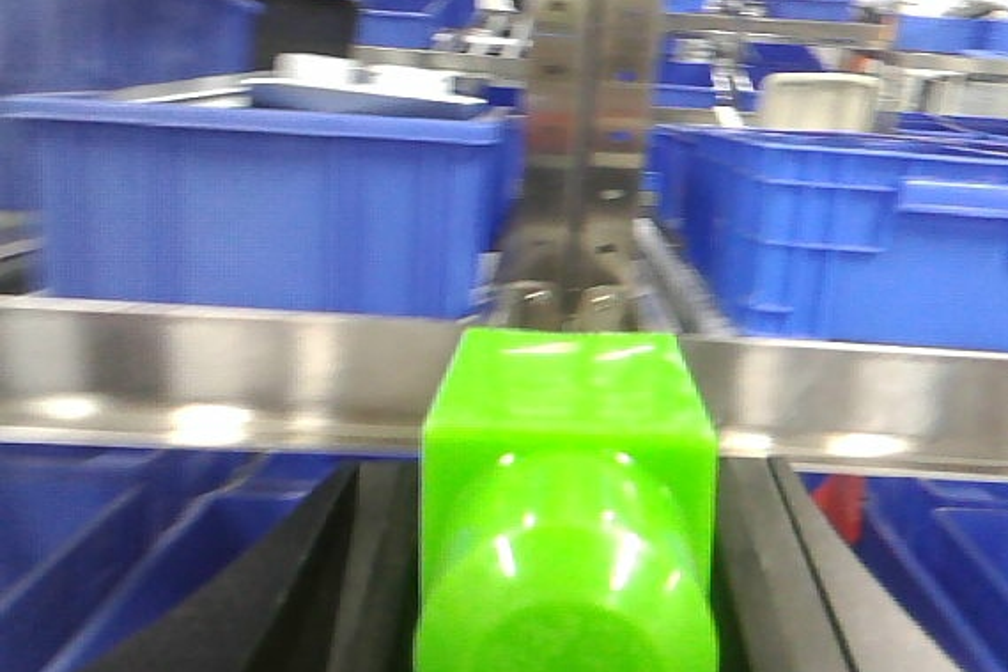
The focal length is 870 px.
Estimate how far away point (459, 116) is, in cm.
73.6
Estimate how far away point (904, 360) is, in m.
0.652
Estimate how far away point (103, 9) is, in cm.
94.7
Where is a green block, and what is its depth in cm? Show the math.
Position in the image: (567, 449)
Edge pixels: (420, 530), (713, 530)
Size in pixels = 713 − 420 = 293 px
True size ≈ 3.1 cm
Depth = focal length × true size ÷ size in pixels = 870 × 3.1 ÷ 293 = 9.2 cm
